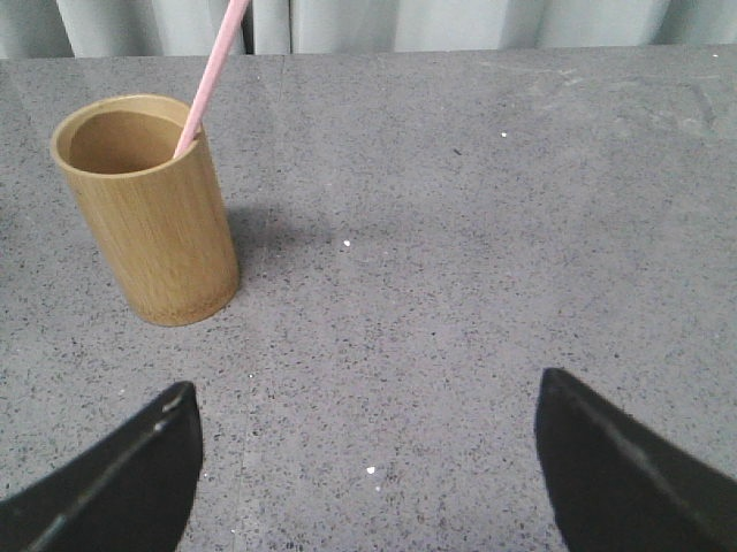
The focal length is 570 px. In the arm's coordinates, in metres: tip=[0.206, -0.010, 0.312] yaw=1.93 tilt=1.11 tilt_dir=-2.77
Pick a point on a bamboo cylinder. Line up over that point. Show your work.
Bamboo cylinder: at (152, 207)
Going straight down, the gripper lands: below the picture
Error right in the picture ≈ -0.121 m
Error up in the picture ≈ 0.176 m
Picture right, in the arm's axes = (cos(yaw), sin(yaw)) = (cos(1.93), sin(1.93)) = (-0.352, 0.936)
Picture up, in the arm's axes = (-sin(yaw), cos(yaw)) = (-0.936, -0.352)
Move = error right × picture right + error up × picture up = -0.121 × (-0.352, 0.936) + 0.176 × (-0.936, -0.352) = (-0.122, -0.175) m
New position = tip + move = (0.206, -0.010) + (-0.122, -0.175) = (0.084, -0.185) m
Length of the move = √((-0.122)² + (-0.175)²) = 0.213 m
Lined up before moving (within 0.02 m)? 0.213 ≥ 0.02, so no
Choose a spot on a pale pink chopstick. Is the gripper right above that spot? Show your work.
Pale pink chopstick: at (205, 83)
Going straight down, the gripper lands: below the picture
Error right in the picture ≈ -0.083 m
Error up in the picture ≈ 0.204 m
Picture right, in the arm's axes = (cos(yaw), sin(yaw)) = (cos(1.93), sin(1.93)) = (-0.352, 0.936)
Picture up, in the arm's axes = (-sin(yaw), cos(yaw)) = (-0.936, -0.352)
Move = error right × picture right + error up × picture up = -0.083 × (-0.352, 0.936) + 0.204 × (-0.936, -0.352) = (-0.162, -0.149) m
New position = tip + move = (0.206, -0.010) + (-0.162, -0.149) = (0.044, -0.159) m
Length of the move = √((-0.162)² + (-0.149)²) = 0.220 m
Lined up (within 0.02 m)? 0.220 ≥ 0.02, so no
